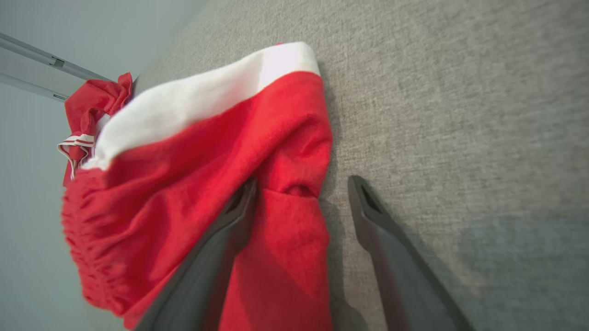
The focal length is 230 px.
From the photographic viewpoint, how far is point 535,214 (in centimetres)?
6.4

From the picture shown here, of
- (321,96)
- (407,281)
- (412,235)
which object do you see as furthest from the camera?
(321,96)

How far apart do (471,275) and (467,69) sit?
71mm

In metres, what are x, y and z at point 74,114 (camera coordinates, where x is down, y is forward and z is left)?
(-0.090, 0.394, 0.398)

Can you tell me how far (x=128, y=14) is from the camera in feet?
1.811

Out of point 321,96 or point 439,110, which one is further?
point 321,96

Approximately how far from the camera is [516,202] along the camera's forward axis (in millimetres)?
67

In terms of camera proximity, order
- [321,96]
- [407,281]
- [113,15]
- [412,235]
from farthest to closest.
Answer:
[113,15] → [321,96] → [412,235] → [407,281]

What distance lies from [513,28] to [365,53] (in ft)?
0.173

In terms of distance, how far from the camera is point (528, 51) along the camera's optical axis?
70 mm

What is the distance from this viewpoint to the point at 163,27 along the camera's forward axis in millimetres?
595

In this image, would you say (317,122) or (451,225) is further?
(317,122)

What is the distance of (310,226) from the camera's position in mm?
89

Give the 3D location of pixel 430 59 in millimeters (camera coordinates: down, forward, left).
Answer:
(-42, 88, -53)

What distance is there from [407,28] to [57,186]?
2.934ft

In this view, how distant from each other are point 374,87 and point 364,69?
1.1 cm

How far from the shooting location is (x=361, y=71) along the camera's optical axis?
105 millimetres

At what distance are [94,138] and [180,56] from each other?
0.173 m

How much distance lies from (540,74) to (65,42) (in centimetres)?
96.8

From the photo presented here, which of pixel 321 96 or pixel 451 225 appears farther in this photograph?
pixel 321 96

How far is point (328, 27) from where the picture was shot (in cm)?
12.2

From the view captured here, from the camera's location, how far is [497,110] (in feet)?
0.239

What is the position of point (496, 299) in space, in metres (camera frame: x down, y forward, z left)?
(0.041, 0.066, -0.061)
